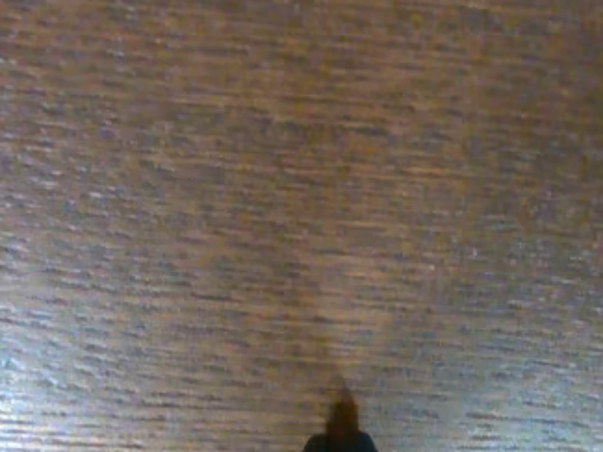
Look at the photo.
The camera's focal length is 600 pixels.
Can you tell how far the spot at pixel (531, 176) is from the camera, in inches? It's roughly 3.3 inches from the lens.
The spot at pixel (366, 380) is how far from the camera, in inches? Looks like 3.7 inches.
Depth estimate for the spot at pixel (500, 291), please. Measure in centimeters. It's 8.9 centimeters away.
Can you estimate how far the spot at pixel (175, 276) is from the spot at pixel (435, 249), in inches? approx 1.5 inches
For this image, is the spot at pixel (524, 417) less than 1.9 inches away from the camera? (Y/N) N.
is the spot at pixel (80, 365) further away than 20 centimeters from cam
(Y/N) N.
